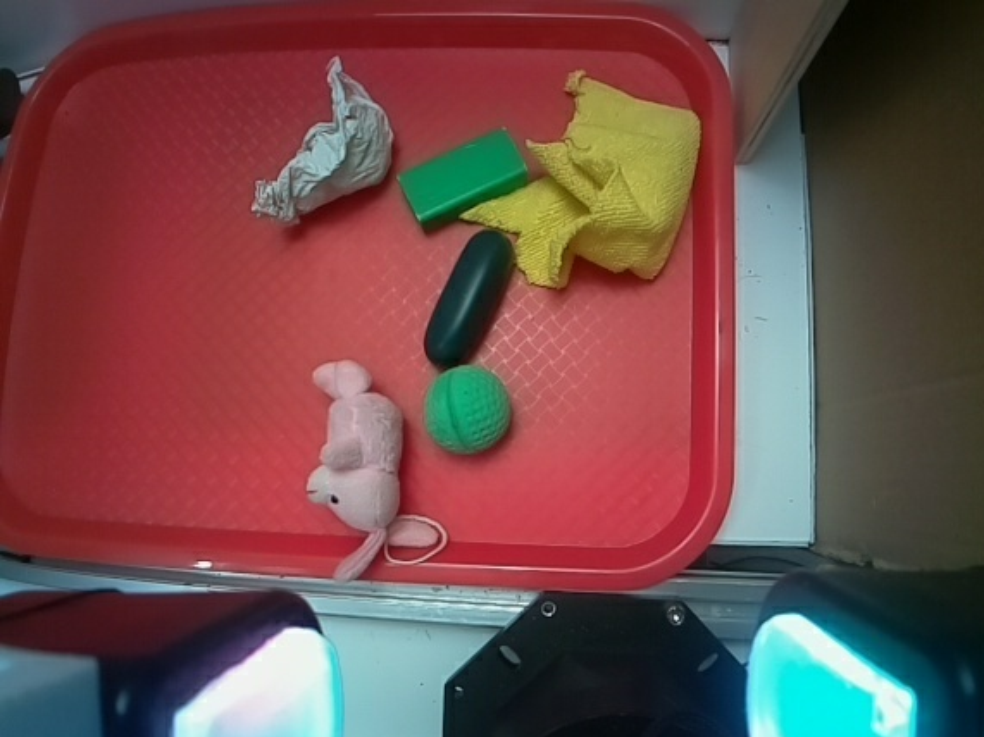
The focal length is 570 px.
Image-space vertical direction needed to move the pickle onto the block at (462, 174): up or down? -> up
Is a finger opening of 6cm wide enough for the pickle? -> yes
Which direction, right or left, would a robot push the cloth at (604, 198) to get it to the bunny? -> left
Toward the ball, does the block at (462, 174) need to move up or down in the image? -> down
